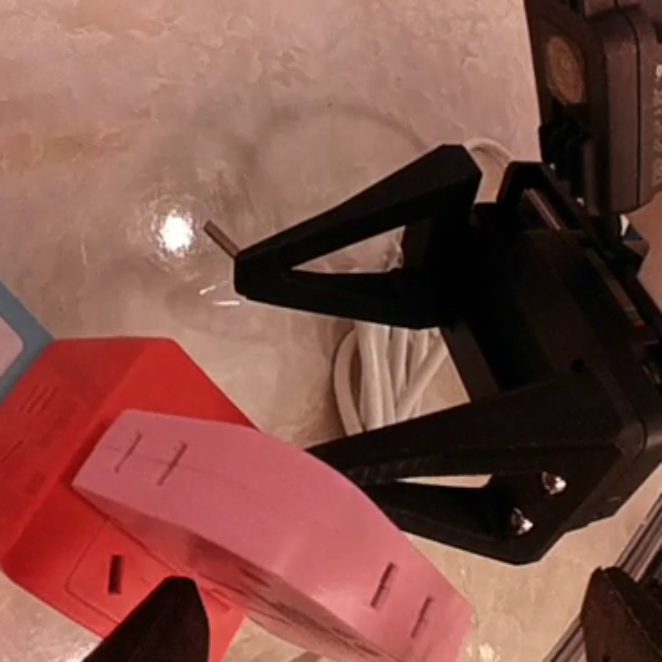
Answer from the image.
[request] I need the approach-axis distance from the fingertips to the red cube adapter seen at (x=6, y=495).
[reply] About 1.8 centimeters
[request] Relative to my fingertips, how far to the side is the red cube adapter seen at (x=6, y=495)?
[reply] 7.9 centimeters left
